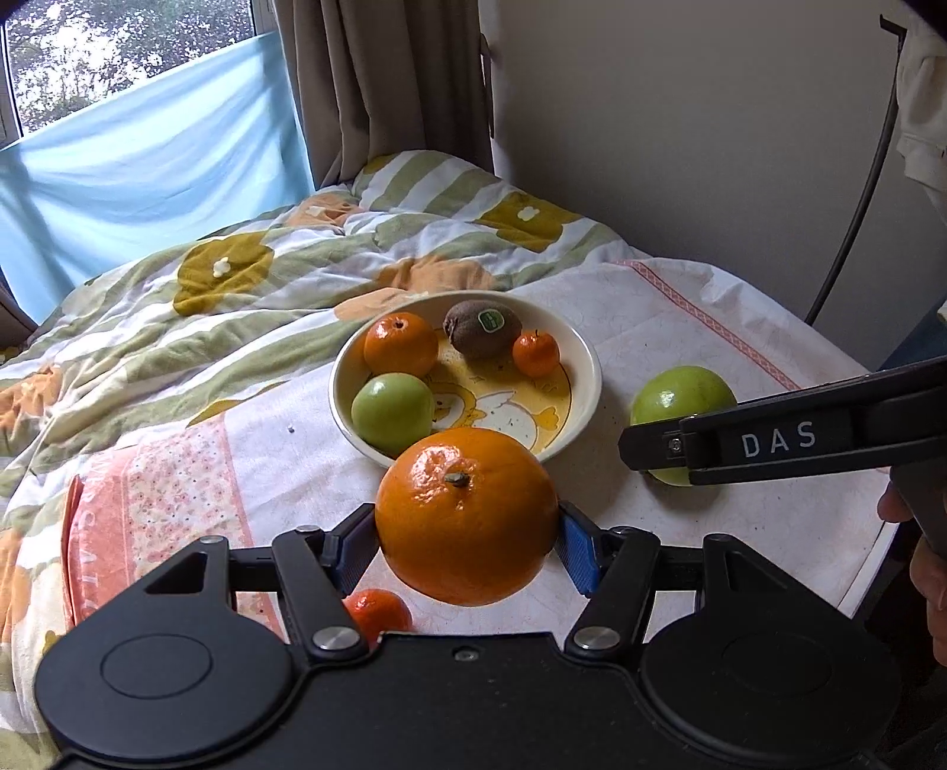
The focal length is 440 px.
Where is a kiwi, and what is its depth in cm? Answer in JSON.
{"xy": [481, 330], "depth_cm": 33.5}
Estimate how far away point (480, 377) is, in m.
0.350
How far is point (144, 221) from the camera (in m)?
1.041
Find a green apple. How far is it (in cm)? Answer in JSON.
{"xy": [392, 410], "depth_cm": 27.2}
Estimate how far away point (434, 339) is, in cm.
33.6
